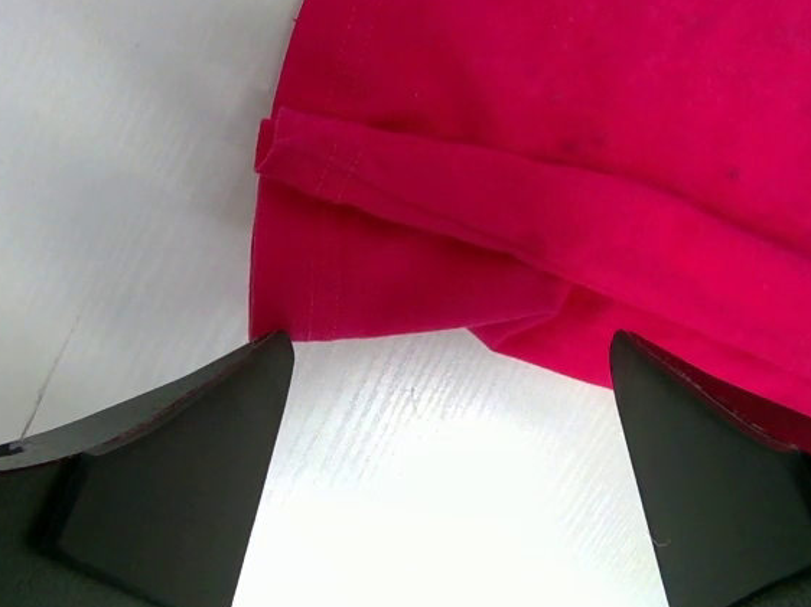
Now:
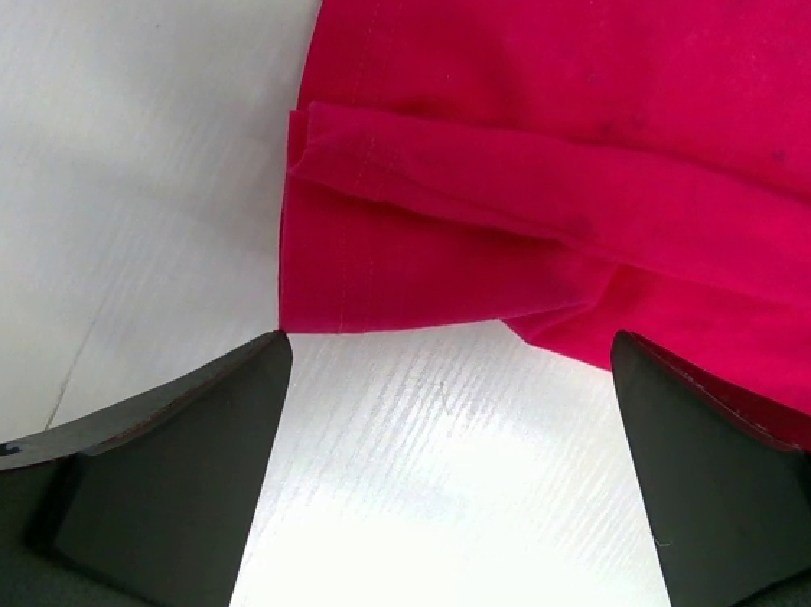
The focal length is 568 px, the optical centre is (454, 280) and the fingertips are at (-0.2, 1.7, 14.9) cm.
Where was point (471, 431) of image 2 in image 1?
[441, 435]
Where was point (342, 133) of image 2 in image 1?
[306, 135]
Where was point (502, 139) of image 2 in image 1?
[468, 154]
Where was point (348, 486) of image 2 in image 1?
[322, 489]
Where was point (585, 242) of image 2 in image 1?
[536, 258]
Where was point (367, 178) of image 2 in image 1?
[329, 180]
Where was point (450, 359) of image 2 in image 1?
[421, 366]
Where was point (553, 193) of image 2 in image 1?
[516, 209]
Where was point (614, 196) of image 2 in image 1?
[573, 213]
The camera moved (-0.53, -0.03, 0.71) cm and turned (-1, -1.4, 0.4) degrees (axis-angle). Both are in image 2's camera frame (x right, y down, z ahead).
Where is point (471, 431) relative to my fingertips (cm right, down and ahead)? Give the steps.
In image 1: (441, 435)
Lens distortion: small
Corrected for the turn = (441, 435) rotated by (1, 1.4, -0.4) degrees = (456, 424)
Parallax in x = 456 - 471 = -15 px
Pixels from centre = 456 - 454 = 2 px
Depth = (focal length * move right - pixels from centre * move ahead) / parallax = (568 * (-0.53) - 2 * 0.71) / (-15) = (-301.04 - 1.42) / (-15) = -302.46 / (-15) = 20.2 cm
Right of the camera = (x - centre x) * depth / focal length = (471 - 454) * 20.2 / 568 = 0.6 cm
Down from the camera = (y - centre y) * depth / focal length = (431 - 280) * 20.2 / 568 = 5.4 cm
Offset = (right, down, depth) - fingertips = (0.6, 5.4, 20.2) - (-0.2, 1.7, 14.9) = (0.8, 3.7, 5.3) cm
Is that point where the fingertips would close? no
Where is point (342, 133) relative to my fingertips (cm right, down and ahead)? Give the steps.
In image 1: (306, 135)
Lens distortion: too large to triangulate
Depth: about 15.0 cm
Right of the camera = (x - centre x) * depth / focal length = (342 - 454) * 15.0 / 568 = -3.0 cm
Down from the camera = (y - centre y) * depth / focal length = (133 - 280) * 15.0 / 568 = -3.9 cm
Offset = (right, down, depth) - fingertips = (-3.0, -3.9, 15.0) - (-0.2, 1.7, 14.9) = (-2.8, -5.6, 0.1) cm
Is that point where the fingertips would close? no
